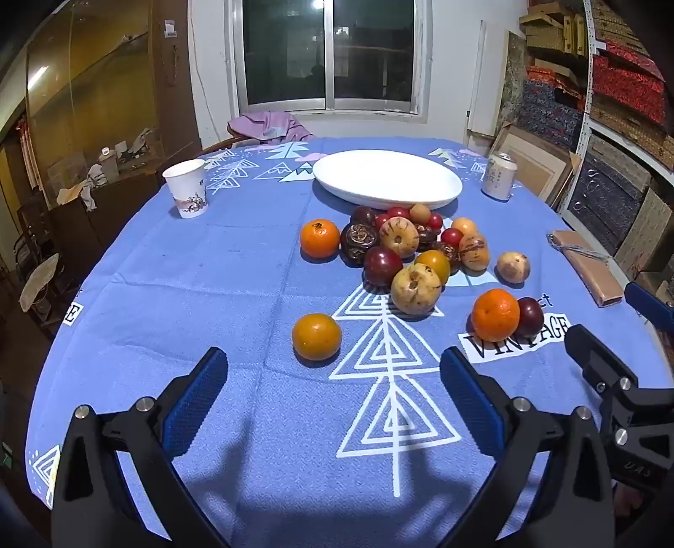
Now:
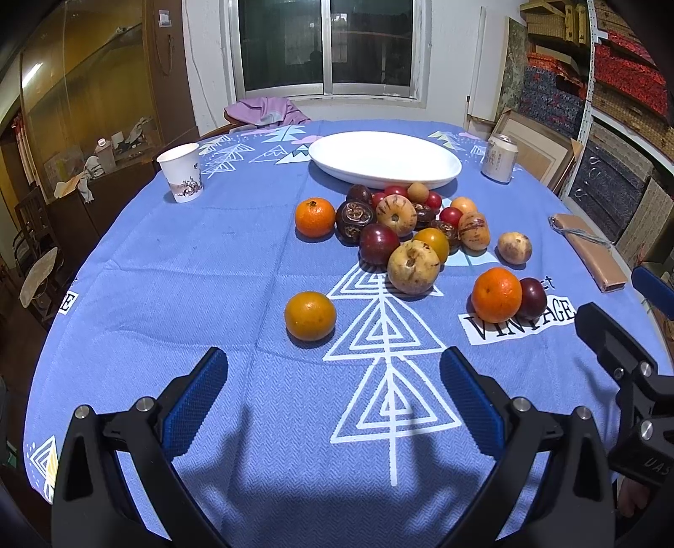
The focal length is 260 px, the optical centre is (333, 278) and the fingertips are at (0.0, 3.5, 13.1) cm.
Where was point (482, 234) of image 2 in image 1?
[482, 254]
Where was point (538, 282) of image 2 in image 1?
[535, 301]
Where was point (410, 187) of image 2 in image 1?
[413, 208]
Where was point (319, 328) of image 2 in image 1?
[325, 348]
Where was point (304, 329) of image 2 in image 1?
[311, 349]
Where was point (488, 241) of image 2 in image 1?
[488, 262]
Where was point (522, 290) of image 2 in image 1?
[520, 309]
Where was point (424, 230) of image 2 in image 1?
[426, 252]
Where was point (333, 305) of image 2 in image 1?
[338, 325]
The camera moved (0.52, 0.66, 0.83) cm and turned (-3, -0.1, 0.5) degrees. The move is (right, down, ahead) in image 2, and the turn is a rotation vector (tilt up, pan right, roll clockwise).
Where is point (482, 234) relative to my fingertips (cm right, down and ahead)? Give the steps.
In image 1: (482, 254)
Lens distortion: too large to triangulate
Depth ≈ 24.1 cm
Right of the camera ≈ 15.9 cm
Down from the camera ≈ -4.7 cm
From the fingertips = (right, down, depth) − fingertips = (15.9, -4.7, 24.1) − (0.0, 3.5, 13.1) = (15.9, -8.2, 11.0) cm
Between the fingers? no
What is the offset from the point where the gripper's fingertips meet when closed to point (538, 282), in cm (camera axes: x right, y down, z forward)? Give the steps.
In image 1: (535, 301)
Lens distortion: too large to triangulate
Depth ≈ 18.5 cm
Right of the camera ≈ 19.0 cm
Down from the camera ≈ 0.4 cm
From the fingertips = (right, down, depth) − fingertips = (19.0, 0.4, 18.5) − (0.0, 3.5, 13.1) = (19.0, -3.1, 5.4) cm
Between the fingers? no
